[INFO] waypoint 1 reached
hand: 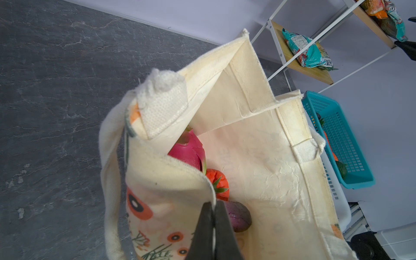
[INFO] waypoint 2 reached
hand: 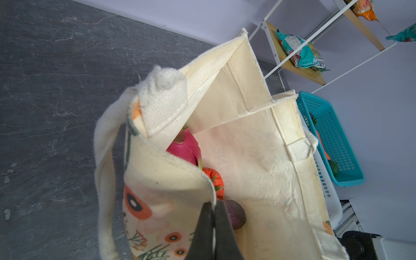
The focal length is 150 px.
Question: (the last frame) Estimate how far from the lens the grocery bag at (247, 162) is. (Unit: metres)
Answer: Depth: 0.321 m.

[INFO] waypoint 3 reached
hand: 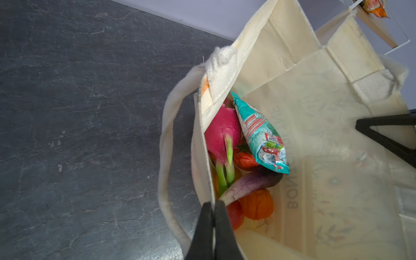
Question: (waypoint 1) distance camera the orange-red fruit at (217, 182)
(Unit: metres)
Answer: The camera is 0.297 m from the orange-red fruit at (217, 182).

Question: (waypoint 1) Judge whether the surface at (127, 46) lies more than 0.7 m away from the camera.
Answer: No

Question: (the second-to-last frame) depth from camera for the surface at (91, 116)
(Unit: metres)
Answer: I'd estimate 0.308 m.

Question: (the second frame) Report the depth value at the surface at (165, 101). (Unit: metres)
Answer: Maybe 0.088 m.

